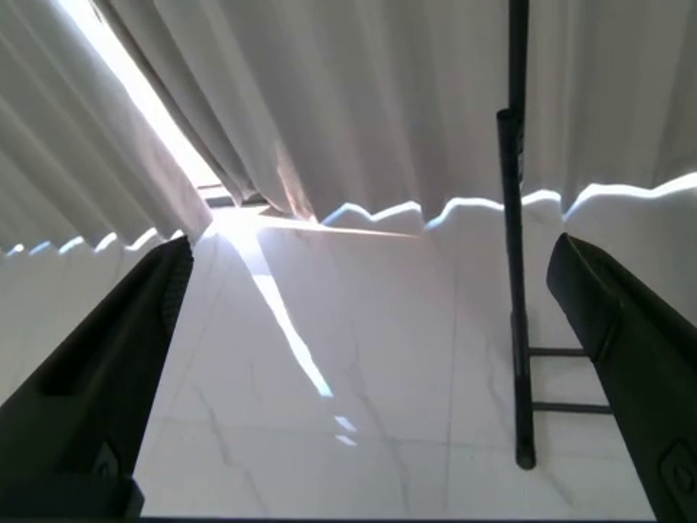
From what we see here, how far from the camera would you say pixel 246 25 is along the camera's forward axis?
3.969 ft

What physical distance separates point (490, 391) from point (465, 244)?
0.486 m

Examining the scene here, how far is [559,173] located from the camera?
141.1 cm

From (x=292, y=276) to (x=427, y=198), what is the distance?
0.509 meters

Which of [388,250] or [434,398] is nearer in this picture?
[434,398]

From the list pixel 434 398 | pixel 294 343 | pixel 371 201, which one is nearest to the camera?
pixel 434 398

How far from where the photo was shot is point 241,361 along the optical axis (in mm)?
1401

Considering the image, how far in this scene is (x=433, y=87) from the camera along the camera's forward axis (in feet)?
4.232

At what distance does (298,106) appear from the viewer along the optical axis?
4.557 feet

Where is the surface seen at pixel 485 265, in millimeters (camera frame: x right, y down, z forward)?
(401, 11, 1401)

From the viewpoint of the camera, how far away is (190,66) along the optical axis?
53.05 inches

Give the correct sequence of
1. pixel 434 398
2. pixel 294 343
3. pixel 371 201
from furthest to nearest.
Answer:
pixel 371 201 → pixel 294 343 → pixel 434 398

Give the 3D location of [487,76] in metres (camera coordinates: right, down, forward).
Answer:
(0.357, -0.479, 1.231)

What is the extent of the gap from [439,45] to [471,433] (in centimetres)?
94.9

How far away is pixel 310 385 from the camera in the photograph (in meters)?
1.290

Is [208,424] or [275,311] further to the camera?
[275,311]

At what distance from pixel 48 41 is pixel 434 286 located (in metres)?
1.334

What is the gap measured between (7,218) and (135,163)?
807 mm

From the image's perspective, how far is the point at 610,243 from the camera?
132.8cm

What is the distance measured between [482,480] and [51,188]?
1.783m

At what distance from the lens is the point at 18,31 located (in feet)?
4.360

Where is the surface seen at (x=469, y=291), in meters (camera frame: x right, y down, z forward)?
(0.343, 0.085, 1.357)

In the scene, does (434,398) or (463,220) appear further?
(463,220)
